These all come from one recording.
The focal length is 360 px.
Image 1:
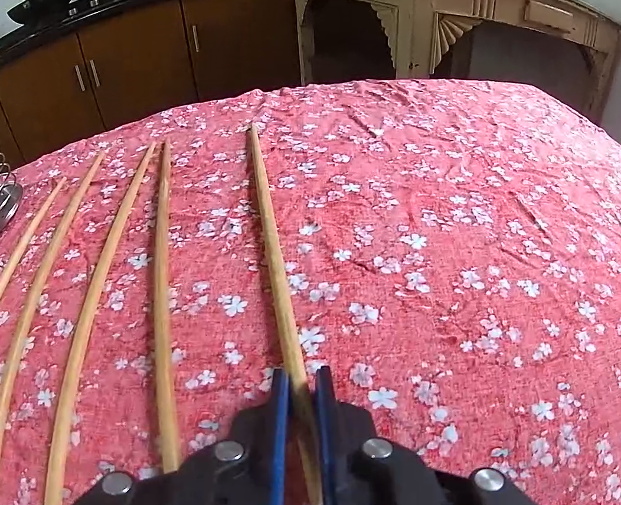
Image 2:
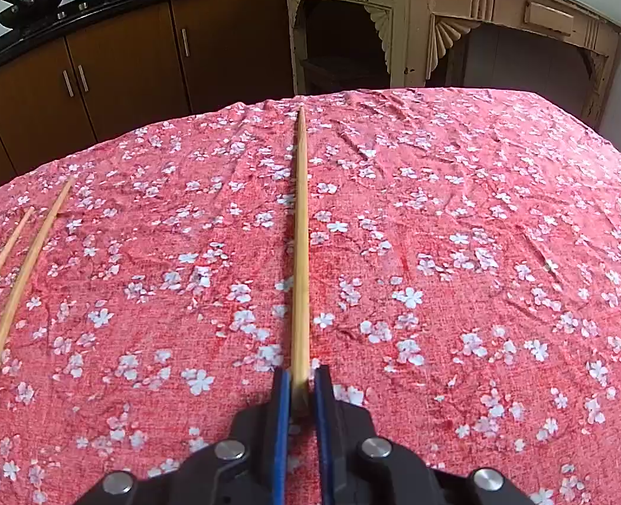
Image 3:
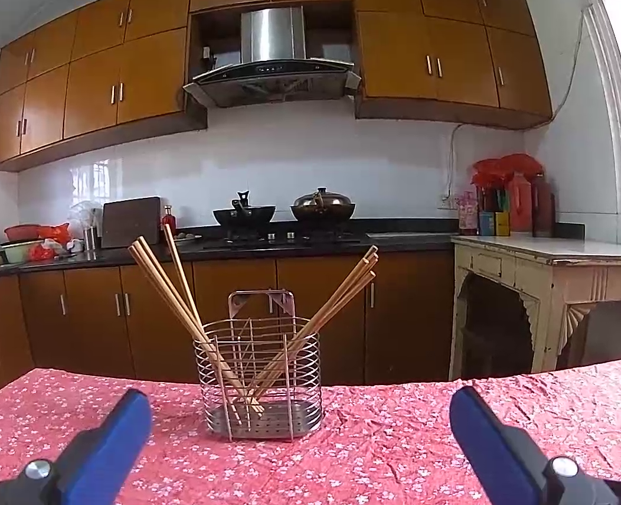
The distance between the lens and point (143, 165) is 2070 mm.
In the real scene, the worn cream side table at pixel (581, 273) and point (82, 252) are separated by 2401 mm, point to point.
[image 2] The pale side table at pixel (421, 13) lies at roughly 505 mm from the camera.
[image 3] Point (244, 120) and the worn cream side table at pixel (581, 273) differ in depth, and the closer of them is the worn cream side table at pixel (581, 273).
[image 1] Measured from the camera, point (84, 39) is 905 mm away.
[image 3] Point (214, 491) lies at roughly 289 mm from the camera.
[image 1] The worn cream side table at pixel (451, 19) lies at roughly 548 mm from the camera.
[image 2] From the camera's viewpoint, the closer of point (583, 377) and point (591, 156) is point (583, 377).
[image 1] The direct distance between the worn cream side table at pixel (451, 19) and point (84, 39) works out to 1125 mm.
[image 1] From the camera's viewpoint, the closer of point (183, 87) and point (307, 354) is point (307, 354).
